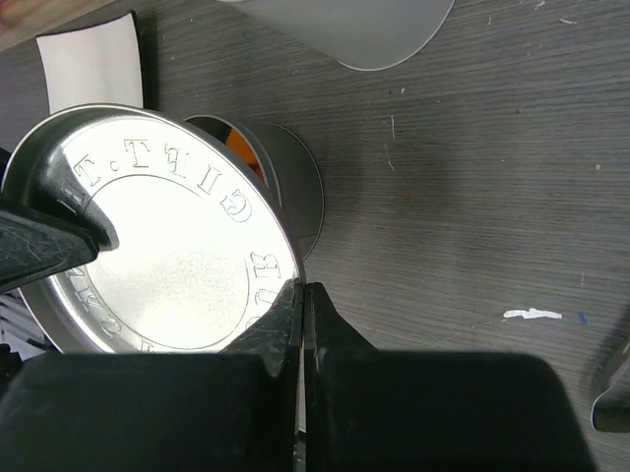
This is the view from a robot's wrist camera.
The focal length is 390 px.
* **farther object (the point at [74, 61] | the point at [201, 438]):** The point at [74, 61].
* **less depth (the point at [186, 349] vs the point at [209, 199]):** The point at [209, 199].
* **camera range to the point at [588, 75]:** 20.6cm.
* **range to the point at [567, 341]:** 22.7cm.
* **distance camera to the point at [627, 345]:** 21.1cm.
